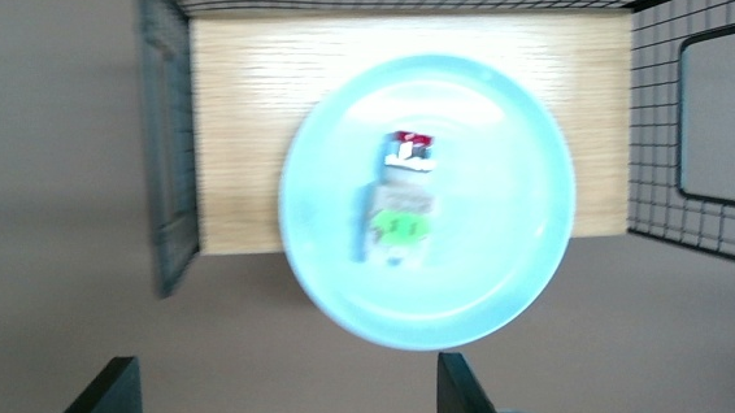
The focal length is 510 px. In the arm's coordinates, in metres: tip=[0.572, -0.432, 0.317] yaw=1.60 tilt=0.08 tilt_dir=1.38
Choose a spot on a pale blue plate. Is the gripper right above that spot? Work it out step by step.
Pale blue plate: pixel (503, 177)
Where the gripper would land: (287, 251)
Offset right in the picture: about 0.142 m
Offset up in the picture: about 0.041 m
Picture right, in the arm's axes = (cos(yaw), sin(yaw)) = (cos(1.60), sin(1.60)) = (-0.029, 1.000)
Picture up, in the arm's axes = (-sin(yaw), cos(yaw)) = (-1.000, -0.029)
Move = offset right * picture right + offset up * picture up = 0.142 * (-0.029, 1.000) + 0.041 * (-1.000, -0.029) = (-0.045, 0.141) m
Goal = tip + move = (0.572, -0.432) + (-0.045, 0.141) = (0.527, -0.291) m
Distance to move = sqrt((-0.045)^2 + 0.141^2) = 0.148 m
Lined up (within 0.02 m)? 0.148 >= 0.02, so no
